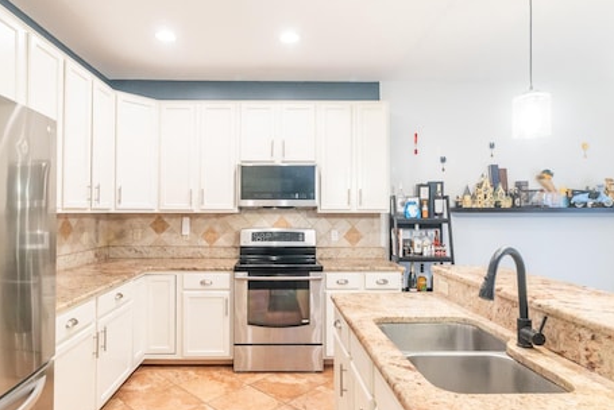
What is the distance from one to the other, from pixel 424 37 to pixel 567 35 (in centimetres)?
111

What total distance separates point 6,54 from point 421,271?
11.7 feet

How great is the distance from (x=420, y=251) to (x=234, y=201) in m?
1.85

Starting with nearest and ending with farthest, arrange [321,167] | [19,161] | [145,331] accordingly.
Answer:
[19,161] < [145,331] < [321,167]

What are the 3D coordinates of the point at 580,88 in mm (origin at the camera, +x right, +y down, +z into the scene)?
(2768, -1184, 3845)

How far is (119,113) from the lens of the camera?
9.35 feet

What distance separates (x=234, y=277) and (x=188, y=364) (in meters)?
0.92

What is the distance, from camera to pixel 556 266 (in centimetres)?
372

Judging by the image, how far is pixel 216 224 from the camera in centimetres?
345

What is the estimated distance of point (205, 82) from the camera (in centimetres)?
340

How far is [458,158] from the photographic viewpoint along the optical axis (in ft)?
12.2

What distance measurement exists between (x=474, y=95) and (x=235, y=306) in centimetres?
323

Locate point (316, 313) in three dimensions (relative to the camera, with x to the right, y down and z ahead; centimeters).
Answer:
(6, 95, 293)

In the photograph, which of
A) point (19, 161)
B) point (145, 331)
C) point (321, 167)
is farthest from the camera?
point (321, 167)

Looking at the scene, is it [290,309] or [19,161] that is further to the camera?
[290,309]

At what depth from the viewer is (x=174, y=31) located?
97.0 inches

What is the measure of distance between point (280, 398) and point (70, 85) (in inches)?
105

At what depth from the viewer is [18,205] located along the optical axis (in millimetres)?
1158

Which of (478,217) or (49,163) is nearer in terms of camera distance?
(49,163)

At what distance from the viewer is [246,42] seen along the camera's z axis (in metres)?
2.67

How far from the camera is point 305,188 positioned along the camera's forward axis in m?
3.19

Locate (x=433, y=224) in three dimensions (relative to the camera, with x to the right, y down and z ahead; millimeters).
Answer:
(1224, 202, 3500)

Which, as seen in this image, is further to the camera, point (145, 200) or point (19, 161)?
point (145, 200)
